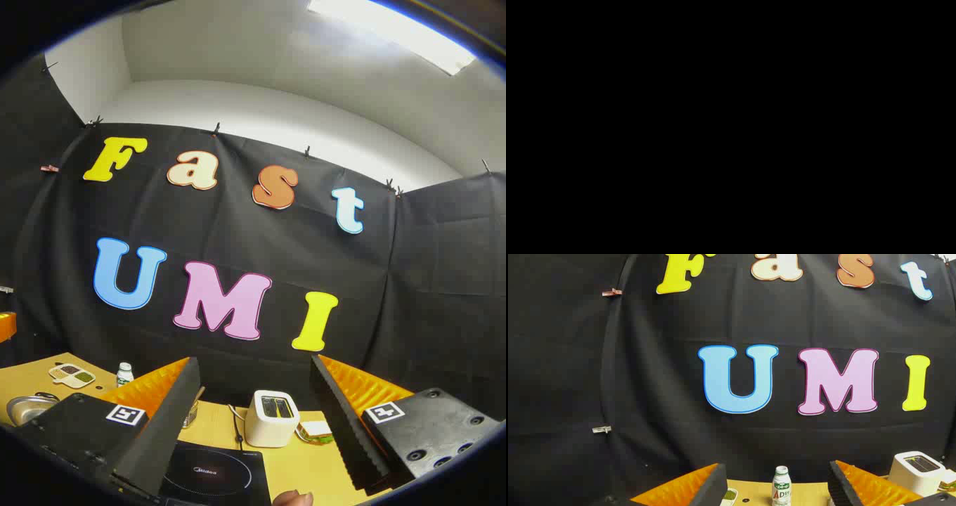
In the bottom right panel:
- camera depth of the toaster at 915,471: 15.9 inches
- farther from viewpoint point 762,371 vs the bottle at 781,489: point 762,371
- measured distance the toaster at 915,471 to the bottle at 781,489: 16.9 inches
- range to point 696,278: 35.0 inches
